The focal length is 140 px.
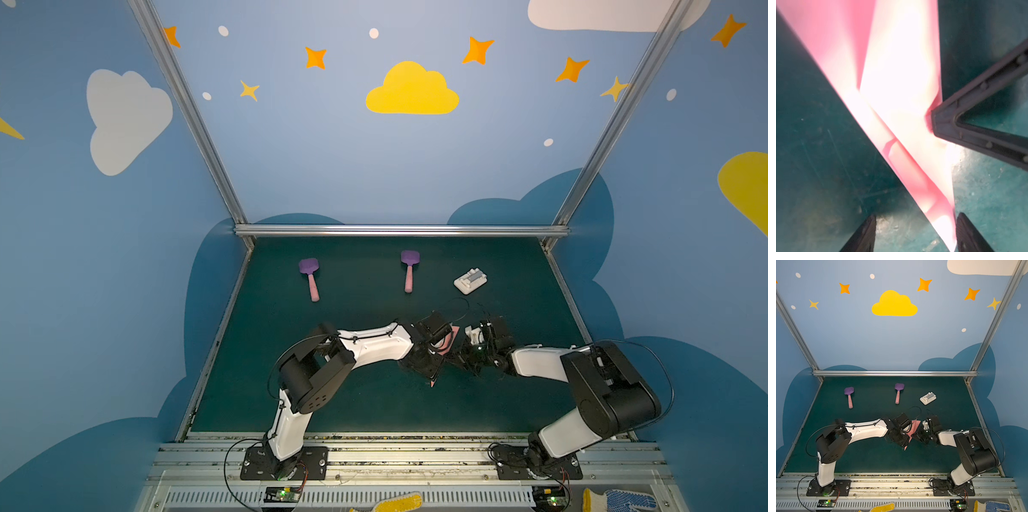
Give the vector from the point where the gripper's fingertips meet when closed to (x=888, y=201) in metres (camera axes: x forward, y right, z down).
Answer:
(0.005, -0.018, -0.006)

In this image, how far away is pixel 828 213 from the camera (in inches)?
3.67

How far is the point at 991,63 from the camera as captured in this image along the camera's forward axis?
0.089m

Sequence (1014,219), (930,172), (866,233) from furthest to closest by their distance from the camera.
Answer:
(1014,219)
(930,172)
(866,233)

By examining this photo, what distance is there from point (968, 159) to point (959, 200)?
32 millimetres

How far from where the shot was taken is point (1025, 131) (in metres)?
0.101

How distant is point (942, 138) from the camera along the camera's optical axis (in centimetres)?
8.6

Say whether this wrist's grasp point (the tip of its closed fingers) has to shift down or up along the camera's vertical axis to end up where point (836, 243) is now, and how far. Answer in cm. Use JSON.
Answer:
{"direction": "down", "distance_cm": 2.0}

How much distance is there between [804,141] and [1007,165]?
142 millimetres

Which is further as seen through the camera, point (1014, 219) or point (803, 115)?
point (1014, 219)

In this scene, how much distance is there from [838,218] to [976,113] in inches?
4.47

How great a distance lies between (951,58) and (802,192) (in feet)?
0.387

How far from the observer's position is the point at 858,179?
9.2 cm

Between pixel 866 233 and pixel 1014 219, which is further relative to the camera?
pixel 1014 219

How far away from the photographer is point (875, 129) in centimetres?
8.6

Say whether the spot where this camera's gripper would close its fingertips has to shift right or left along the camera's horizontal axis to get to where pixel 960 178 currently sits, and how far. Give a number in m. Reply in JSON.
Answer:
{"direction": "right", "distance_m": 0.035}

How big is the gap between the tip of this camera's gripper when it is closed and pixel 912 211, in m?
0.010

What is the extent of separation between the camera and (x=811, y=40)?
76mm

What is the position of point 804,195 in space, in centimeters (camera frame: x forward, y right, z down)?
(9.0, -5.8, 3.9)

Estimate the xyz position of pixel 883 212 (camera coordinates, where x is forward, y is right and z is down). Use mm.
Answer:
(98, -12, 56)

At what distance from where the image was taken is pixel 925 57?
0.082 metres

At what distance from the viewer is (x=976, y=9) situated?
82mm

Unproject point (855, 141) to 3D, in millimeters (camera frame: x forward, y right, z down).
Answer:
(87, -27, 9)

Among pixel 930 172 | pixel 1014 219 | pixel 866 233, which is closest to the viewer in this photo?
pixel 866 233

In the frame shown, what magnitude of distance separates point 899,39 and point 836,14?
3.1 cm

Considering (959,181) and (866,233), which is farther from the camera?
(959,181)

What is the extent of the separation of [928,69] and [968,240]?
87mm
